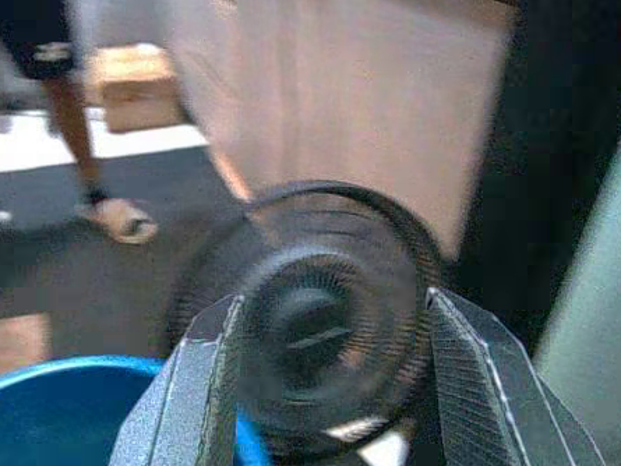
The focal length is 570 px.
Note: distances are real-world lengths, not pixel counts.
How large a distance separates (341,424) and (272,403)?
0.297 ft

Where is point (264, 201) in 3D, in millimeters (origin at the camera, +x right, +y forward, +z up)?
(-42, 515, 28)

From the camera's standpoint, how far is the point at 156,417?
0.074 metres

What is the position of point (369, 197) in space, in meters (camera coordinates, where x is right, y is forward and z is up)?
(0.055, 0.560, 0.034)

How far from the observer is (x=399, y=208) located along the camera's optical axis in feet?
1.911

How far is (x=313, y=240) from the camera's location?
1.826ft

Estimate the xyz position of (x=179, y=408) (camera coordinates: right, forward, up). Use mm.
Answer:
(-17, 74, -23)

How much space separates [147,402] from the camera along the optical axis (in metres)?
0.082

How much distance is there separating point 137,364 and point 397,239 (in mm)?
282

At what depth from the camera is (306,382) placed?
1.955 feet

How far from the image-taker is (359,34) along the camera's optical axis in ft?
2.909

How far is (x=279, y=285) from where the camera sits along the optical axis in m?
0.556

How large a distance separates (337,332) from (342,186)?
0.155 metres

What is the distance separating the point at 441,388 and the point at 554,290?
1.669 ft

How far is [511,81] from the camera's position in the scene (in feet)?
1.785

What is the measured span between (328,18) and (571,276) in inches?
24.08

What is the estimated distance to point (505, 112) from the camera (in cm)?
55.6
